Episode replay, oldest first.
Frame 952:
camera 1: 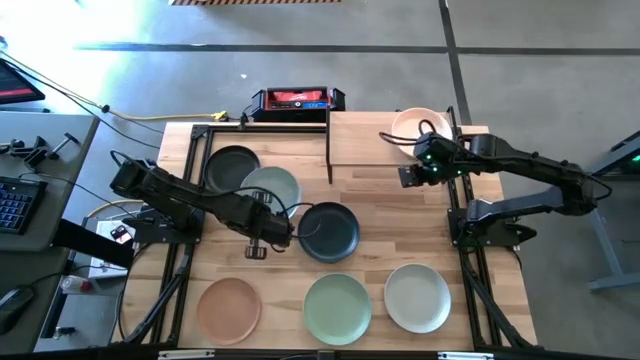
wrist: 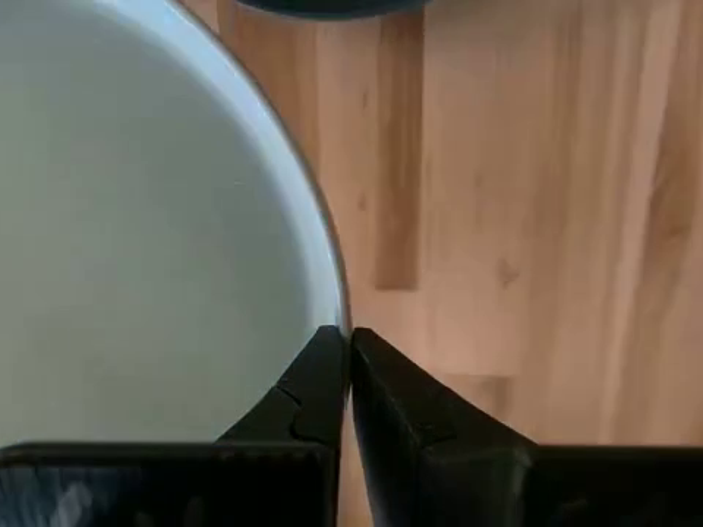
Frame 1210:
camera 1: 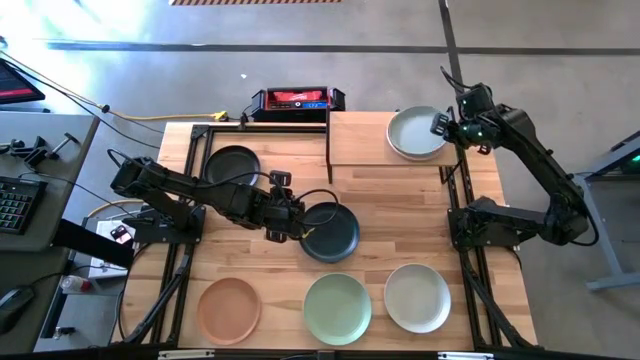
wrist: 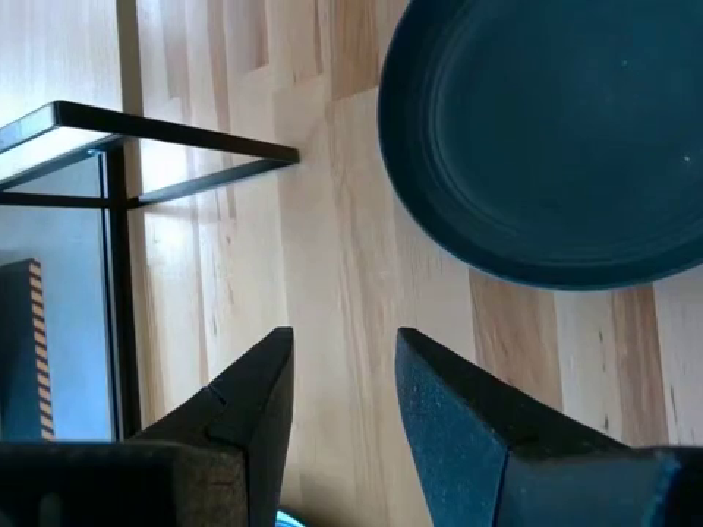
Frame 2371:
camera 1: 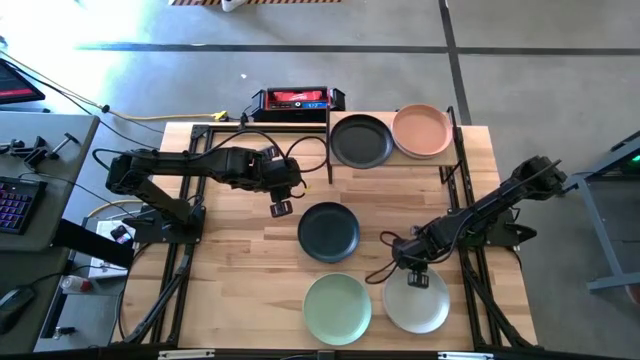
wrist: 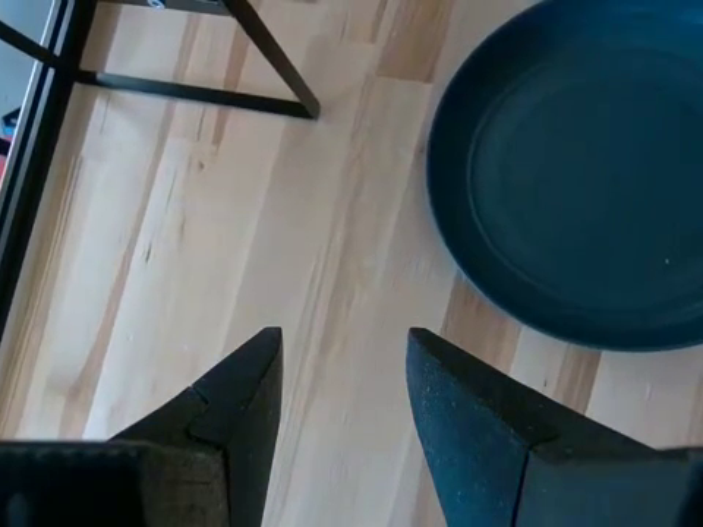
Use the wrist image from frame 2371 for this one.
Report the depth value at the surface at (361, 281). 30.9 centimetres
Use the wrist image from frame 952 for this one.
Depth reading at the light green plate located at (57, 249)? 11.9 centimetres
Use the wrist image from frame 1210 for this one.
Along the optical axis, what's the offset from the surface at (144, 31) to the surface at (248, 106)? -6.1 centimetres
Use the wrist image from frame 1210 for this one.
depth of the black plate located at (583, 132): 25.1 centimetres
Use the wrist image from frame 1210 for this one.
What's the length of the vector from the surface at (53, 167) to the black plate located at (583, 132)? 29.1 centimetres
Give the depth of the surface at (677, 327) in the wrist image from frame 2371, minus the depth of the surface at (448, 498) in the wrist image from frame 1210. 17.7 centimetres
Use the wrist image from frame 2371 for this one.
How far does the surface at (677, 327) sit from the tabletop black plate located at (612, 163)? 9.6 centimetres
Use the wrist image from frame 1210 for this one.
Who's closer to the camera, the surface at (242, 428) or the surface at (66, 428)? The surface at (242, 428)
